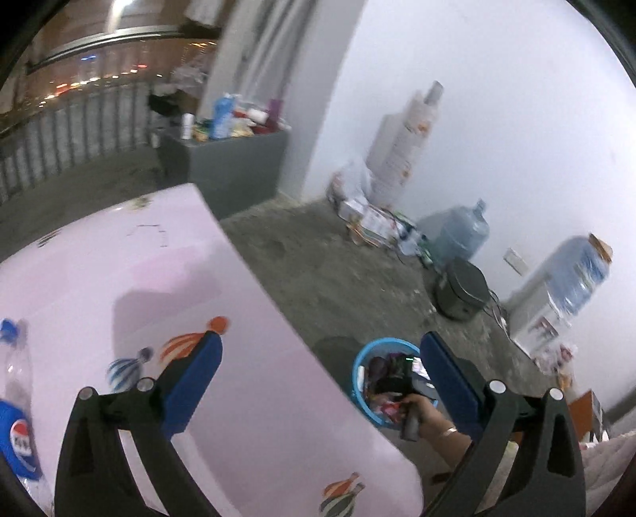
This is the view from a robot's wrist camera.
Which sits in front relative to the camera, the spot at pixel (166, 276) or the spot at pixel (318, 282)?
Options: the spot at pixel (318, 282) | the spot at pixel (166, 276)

the spot at pixel (166, 276)

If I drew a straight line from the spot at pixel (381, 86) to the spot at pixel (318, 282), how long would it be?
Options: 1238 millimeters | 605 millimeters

1238 millimeters

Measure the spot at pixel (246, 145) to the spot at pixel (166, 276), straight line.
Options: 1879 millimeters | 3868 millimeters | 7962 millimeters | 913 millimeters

913 millimeters

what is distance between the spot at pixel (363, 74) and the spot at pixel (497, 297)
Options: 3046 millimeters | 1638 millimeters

1638 millimeters

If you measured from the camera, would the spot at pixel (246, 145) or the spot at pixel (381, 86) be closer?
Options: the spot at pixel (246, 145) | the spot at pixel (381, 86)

the spot at pixel (246, 145)

